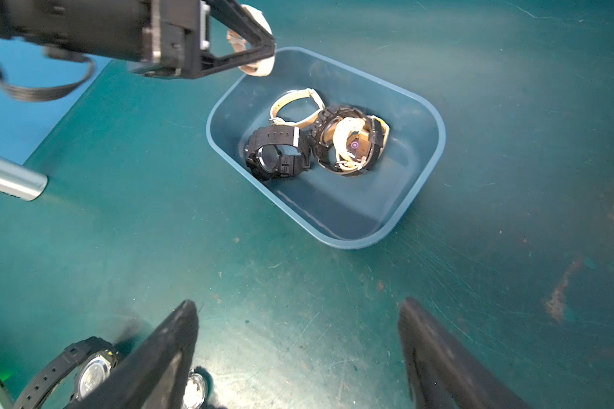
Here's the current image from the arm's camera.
the chunky black watch at (x=278, y=165) lateral position vs fingertips	Left by 0.8 in.
TCP approach distance the chunky black watch at (x=278, y=165)	8.6 in.
